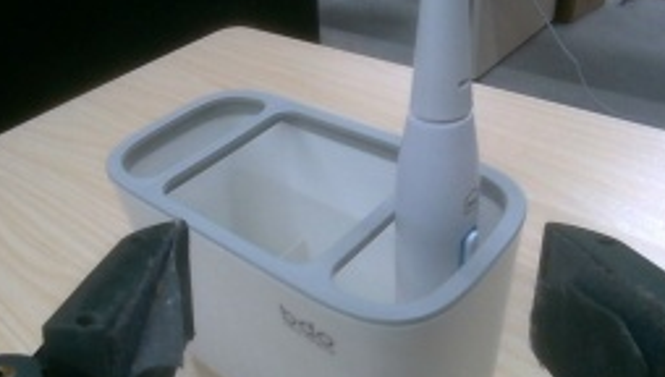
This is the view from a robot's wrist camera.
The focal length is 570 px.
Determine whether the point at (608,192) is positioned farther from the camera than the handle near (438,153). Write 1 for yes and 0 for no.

1

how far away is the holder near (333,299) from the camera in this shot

Roughly 14.9cm

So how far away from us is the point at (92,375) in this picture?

Roughly 6.5cm

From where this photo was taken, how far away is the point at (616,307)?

Roughly 7.8cm

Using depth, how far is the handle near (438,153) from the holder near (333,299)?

Roughly 4.7cm

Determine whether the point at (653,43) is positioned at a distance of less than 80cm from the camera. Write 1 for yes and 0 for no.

0

